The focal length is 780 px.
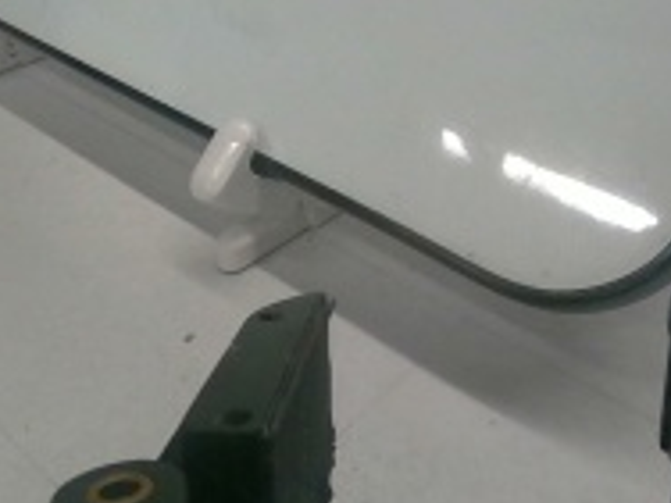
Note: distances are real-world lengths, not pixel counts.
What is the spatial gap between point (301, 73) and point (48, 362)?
9.4 cm

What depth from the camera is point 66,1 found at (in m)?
0.26

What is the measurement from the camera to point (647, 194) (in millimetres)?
141

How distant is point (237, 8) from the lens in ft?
0.71

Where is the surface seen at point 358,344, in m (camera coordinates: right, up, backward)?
(0.006, -0.023, -0.188)

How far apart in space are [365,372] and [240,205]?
2.15 inches

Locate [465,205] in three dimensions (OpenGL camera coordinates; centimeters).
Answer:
(2.8, 1.0, -16.3)

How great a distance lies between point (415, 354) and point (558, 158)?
58mm

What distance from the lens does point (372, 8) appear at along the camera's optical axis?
189mm

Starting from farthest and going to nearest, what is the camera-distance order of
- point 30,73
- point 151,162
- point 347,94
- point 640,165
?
point 30,73 > point 151,162 > point 347,94 > point 640,165

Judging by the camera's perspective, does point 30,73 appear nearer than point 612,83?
No

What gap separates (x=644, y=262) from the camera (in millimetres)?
139

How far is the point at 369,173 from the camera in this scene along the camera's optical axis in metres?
0.18

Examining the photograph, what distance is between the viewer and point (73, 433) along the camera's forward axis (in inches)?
7.08

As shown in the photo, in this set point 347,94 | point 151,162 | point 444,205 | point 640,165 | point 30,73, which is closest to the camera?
point 640,165

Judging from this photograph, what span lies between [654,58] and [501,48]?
3.3cm

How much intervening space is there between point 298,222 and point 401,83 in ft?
0.19

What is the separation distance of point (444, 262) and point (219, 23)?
0.323ft

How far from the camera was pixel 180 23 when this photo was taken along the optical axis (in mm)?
228

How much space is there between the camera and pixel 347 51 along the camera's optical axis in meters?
0.19

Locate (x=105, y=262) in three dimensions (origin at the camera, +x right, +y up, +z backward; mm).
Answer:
(-63, -3, -225)

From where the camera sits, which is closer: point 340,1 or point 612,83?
point 612,83

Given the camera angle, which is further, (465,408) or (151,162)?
(151,162)
